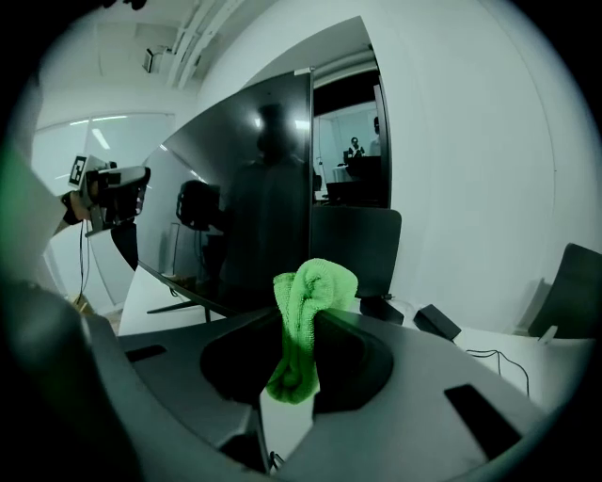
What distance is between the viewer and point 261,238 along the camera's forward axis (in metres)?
0.161

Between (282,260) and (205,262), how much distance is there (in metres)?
0.136

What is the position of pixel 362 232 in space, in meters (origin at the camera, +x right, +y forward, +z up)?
(0.142, 0.314, 0.013)

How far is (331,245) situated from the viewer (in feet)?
1.186

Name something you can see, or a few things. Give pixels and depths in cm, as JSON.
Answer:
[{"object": "bright green cloth", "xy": [306, 312], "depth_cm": 8.3}]

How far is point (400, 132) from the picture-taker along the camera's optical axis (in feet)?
0.870

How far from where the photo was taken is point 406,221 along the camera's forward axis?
313 millimetres

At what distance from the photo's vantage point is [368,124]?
21.91 inches

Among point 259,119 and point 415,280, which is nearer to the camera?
point 259,119

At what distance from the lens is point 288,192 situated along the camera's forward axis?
153 millimetres

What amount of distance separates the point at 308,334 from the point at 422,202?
14.95 inches

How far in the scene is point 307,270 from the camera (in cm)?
9.0

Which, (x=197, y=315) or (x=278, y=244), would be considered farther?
(x=197, y=315)

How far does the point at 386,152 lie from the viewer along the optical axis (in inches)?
19.94

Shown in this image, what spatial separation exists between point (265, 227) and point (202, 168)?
0.160 m

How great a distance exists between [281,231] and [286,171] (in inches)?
2.65

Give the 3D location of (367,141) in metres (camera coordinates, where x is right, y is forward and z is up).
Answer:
(0.328, 0.591, 0.477)

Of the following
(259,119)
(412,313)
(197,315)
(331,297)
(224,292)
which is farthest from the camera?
(197,315)
